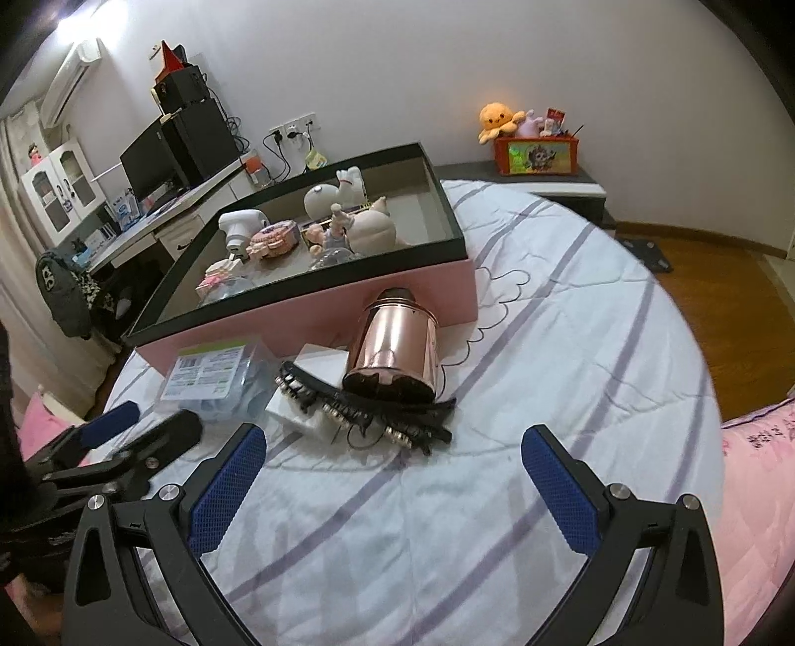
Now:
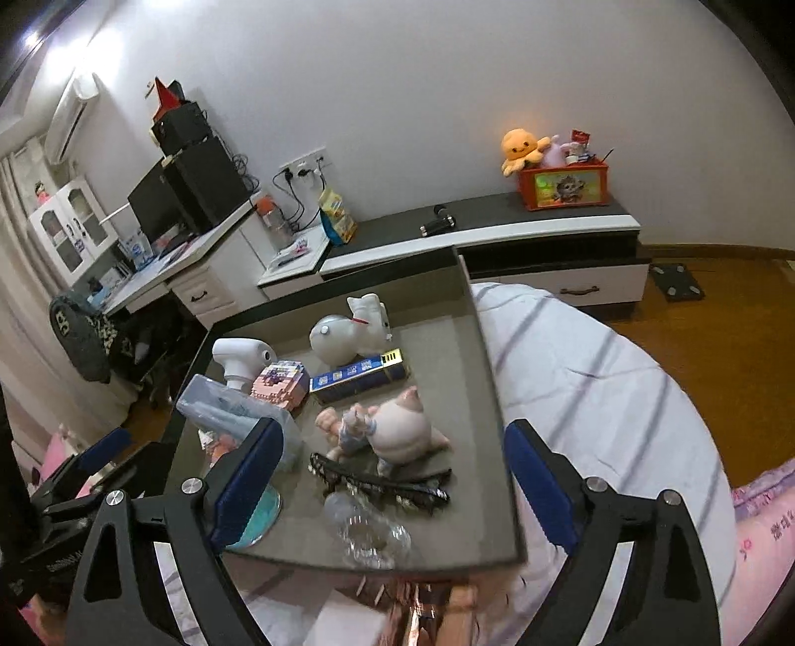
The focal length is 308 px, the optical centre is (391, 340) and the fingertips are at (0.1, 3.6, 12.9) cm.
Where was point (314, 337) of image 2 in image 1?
[308, 195]
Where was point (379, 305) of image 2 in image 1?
[360, 175]
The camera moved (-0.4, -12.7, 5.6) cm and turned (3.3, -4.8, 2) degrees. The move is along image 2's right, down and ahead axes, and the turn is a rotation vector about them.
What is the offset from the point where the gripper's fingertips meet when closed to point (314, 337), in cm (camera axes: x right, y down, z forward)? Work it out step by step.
Match in image 1: (308, 195)
Lens distortion: too large to triangulate
Estimated depth ≈ 24.8 cm
Right of the camera ≈ -6.4 cm
Down from the camera ≈ -0.3 cm
Offset = (right, down, depth) - fingertips = (-6.4, -0.3, 24.8) - (0.1, 3.6, 12.9) = (-6.5, -3.9, 11.9) cm
Is that point where the fingertips would close? no
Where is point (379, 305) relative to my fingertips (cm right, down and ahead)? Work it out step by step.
Match in image 1: (360, 175)
Lens distortion: too large to triangulate
Estimated depth ≈ 24.4 cm
Right of the camera = (x - centre x) · depth / focal length = (379 - 391) · 24.4 / 308 = -1.0 cm
Down from the camera = (y - centre y) · depth / focal length = (305 - 340) · 24.4 / 308 = -2.8 cm
Offset = (right, down, depth) - fingertips = (-1.0, -2.8, 24.4) - (0.1, 3.6, 12.9) = (-1.1, -6.4, 11.5) cm
Is that point where the fingertips would close? no
